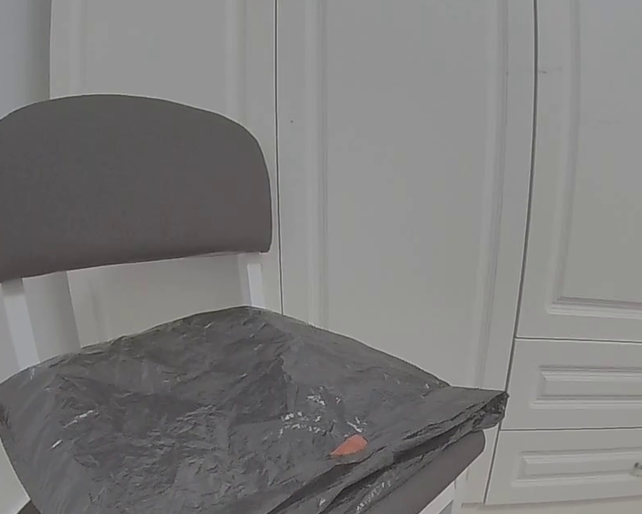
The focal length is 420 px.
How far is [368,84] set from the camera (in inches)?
25.63

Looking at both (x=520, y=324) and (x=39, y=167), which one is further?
(x=520, y=324)

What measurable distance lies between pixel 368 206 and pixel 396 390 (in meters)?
0.339

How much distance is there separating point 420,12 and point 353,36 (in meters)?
0.109

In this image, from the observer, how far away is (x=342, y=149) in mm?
665

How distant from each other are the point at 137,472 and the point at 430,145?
1.941ft

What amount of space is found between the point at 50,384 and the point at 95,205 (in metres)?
0.208

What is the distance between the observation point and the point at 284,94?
2.168 feet

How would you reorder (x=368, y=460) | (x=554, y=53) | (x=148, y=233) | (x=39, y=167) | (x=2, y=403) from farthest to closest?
1. (x=554, y=53)
2. (x=148, y=233)
3. (x=39, y=167)
4. (x=2, y=403)
5. (x=368, y=460)

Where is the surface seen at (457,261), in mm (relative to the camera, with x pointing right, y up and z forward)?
(219, -2, 672)

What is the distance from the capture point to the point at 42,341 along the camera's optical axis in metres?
0.727

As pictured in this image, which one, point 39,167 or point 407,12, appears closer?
point 39,167

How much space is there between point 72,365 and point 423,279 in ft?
1.698

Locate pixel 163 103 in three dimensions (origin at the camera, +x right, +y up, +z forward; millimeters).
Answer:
(-201, 206, 543)

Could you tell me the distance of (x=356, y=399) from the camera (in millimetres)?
388

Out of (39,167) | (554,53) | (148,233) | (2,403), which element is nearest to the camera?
(2,403)

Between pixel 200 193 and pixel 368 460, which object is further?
pixel 200 193

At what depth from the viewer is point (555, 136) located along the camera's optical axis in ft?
2.092

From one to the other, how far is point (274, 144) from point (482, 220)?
13.53 inches

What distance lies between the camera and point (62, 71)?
2.224ft

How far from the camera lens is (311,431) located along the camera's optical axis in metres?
0.337

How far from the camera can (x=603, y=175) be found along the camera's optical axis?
638 mm

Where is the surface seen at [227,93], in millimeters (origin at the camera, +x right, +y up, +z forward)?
(-144, 259, 667)
